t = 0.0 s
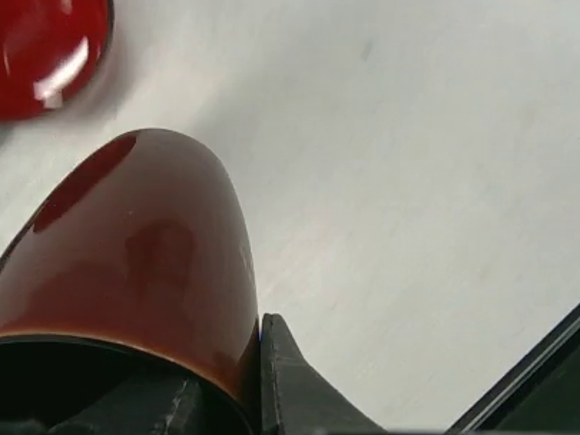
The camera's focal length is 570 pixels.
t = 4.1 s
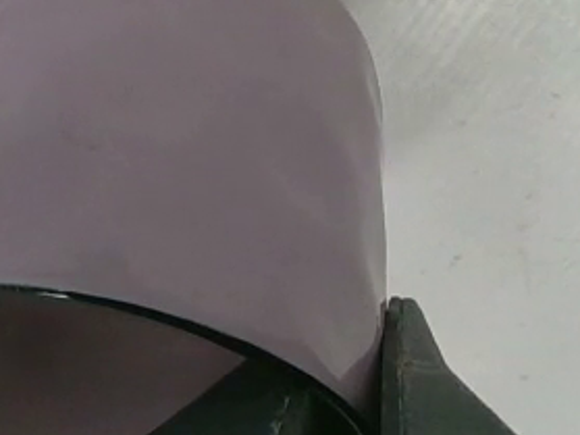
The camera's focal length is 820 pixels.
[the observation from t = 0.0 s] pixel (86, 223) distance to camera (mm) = 124
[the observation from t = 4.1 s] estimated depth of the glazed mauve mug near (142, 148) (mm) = 110
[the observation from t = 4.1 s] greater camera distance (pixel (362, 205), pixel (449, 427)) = pixel (362, 205)
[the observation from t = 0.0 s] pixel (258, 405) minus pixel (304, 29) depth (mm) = -204
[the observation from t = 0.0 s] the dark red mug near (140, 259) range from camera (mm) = 116
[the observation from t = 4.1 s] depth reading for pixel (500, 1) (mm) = 194
